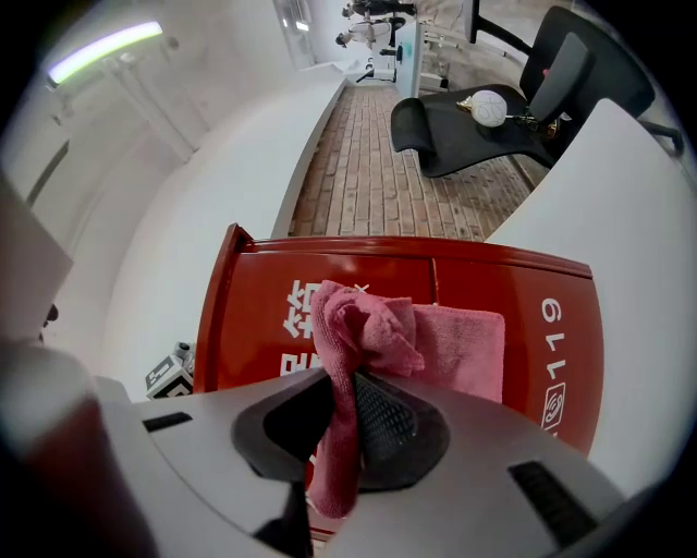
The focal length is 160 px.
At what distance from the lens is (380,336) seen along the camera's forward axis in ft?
0.324

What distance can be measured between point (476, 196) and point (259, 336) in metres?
1.003

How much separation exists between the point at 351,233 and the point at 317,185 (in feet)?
1.155

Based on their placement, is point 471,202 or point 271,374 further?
point 471,202

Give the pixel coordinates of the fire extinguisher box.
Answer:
(500, 289)

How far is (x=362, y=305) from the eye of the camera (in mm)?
103

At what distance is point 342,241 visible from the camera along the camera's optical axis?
147mm

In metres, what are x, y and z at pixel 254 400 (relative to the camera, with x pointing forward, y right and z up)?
(0.058, -0.039, -0.050)

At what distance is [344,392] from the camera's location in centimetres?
9.5

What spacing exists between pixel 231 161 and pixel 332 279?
3.865 ft

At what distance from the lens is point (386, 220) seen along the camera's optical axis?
0.625 meters

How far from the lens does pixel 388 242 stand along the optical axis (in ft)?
0.464

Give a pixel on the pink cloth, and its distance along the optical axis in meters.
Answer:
(419, 338), 0.111 meters

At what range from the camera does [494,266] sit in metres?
0.122

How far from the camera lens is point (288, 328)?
12.6 cm

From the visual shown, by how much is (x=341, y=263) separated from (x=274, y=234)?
471mm

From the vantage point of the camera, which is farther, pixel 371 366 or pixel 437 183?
pixel 437 183

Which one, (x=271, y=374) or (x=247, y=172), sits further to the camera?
(x=247, y=172)

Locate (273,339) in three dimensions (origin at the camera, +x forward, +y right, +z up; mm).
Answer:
(125, -57, -42)
